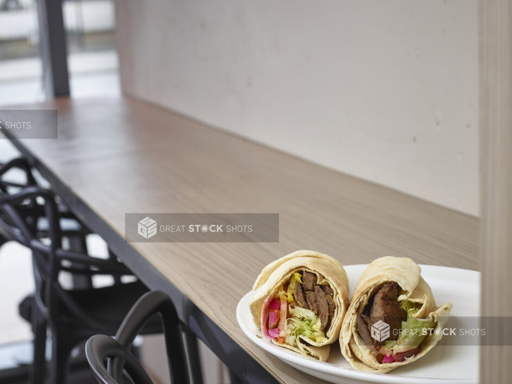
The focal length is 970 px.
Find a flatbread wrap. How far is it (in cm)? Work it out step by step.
Position in the image: (392, 317)
Edge pixels: (367, 371), (414, 262)
Size in pixels = √((414 − 367)² + (371 − 262)²) = 119 px
Physical size ≈ 11.7 cm
Distance = focal length × physical size / size in pixels = 970 × 11.7 / 119 = 95.4 cm
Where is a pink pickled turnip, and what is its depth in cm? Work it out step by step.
Position in the image: (400, 356)
Edge pixels: (381, 362), (420, 350)
Size in pixels = √((420 − 381)² + (362 − 350)²) = 41 px
Physical size ≈ 4.0 cm
Distance = focal length × physical size / size in pixels = 970 × 4.0 / 41 = 94.6 cm
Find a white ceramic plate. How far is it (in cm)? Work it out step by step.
Position in the image: (411, 377)
Edge pixels: (254, 342), (476, 346)
Size in pixels = √((476 − 254)² + (346 − 342)²) = 222 px
Physical size ≈ 22.2 cm
Distance = focal length × physical size / size in pixels = 970 × 22.2 / 222 = 97.0 cm
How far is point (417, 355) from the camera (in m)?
0.941
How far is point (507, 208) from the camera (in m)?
0.678
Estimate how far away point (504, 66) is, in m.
0.664
